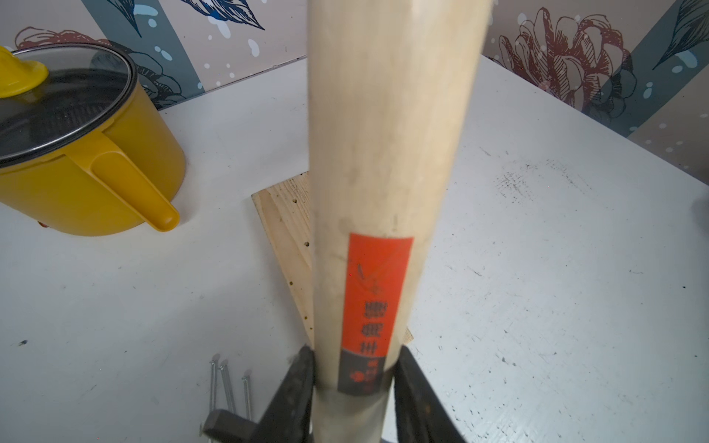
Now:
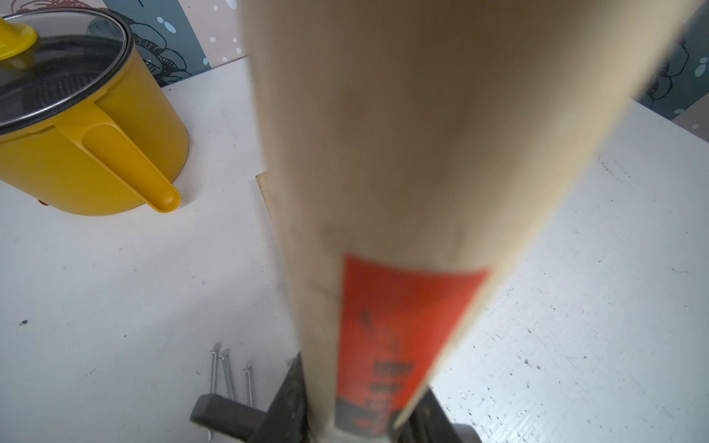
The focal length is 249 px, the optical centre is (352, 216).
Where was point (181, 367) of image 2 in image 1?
[181, 379]
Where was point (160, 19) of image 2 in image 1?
[157, 48]
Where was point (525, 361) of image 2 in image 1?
[502, 359]
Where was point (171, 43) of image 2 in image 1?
[167, 69]
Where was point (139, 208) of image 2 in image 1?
[136, 228]
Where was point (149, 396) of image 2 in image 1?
[150, 408]
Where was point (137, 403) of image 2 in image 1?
[139, 416]
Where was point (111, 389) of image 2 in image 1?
[112, 404]
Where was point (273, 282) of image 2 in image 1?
[269, 295]
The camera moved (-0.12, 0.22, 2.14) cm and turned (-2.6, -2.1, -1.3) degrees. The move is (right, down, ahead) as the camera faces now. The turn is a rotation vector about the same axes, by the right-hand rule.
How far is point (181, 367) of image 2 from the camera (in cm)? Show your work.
Same point in image 1: (181, 379)
Lens distortion: small, but non-square pixels can throw off triangulation
Estimated depth ≈ 21.3 cm
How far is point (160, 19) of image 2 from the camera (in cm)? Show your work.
Same point in image 1: (157, 48)
Lens distortion: small, but non-square pixels can throw off triangulation
Estimated depth ≈ 36.8 cm
